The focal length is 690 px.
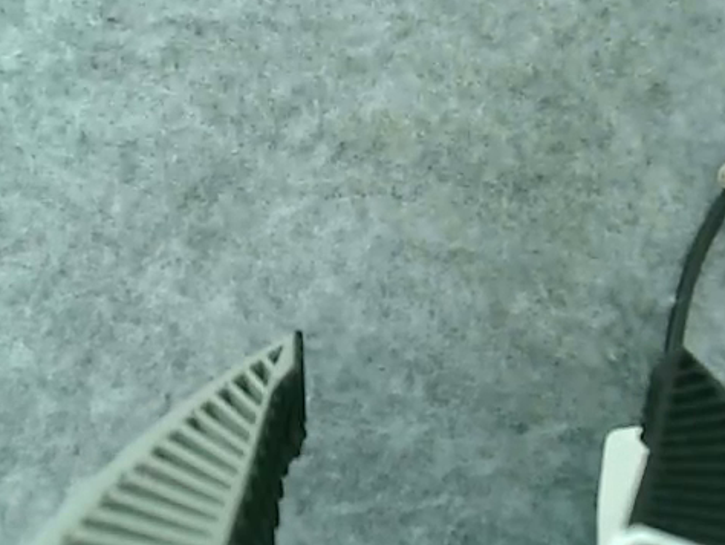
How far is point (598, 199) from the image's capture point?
177 mm

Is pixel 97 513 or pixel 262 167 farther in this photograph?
pixel 262 167

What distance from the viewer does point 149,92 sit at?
16.5 centimetres

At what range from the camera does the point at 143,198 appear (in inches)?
6.27

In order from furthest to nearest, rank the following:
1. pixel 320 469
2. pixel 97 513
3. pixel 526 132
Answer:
pixel 526 132, pixel 320 469, pixel 97 513

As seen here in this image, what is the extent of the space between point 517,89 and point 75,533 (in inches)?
5.75

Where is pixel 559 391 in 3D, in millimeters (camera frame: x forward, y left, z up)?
(164, -46, -28)

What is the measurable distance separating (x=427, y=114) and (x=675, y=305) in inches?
3.09

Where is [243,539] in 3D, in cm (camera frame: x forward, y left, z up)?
(8.6, 1.4, -3.2)

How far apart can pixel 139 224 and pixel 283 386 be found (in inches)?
2.66

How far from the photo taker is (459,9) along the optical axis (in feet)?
0.599

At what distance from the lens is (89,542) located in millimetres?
80

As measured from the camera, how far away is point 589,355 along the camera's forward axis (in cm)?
16.7

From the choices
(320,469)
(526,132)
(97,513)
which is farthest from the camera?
(526,132)

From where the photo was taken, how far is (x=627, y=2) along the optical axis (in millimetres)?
191

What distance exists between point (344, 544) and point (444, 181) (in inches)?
3.40

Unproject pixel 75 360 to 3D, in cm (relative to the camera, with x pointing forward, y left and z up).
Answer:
(15.0, 6.1, -1.9)

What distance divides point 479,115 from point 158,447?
11.9 centimetres

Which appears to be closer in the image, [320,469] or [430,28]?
[320,469]

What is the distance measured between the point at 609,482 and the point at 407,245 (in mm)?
68

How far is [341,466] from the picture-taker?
15.3 cm

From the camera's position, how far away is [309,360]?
15.7cm

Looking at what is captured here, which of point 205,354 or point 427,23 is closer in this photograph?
point 205,354
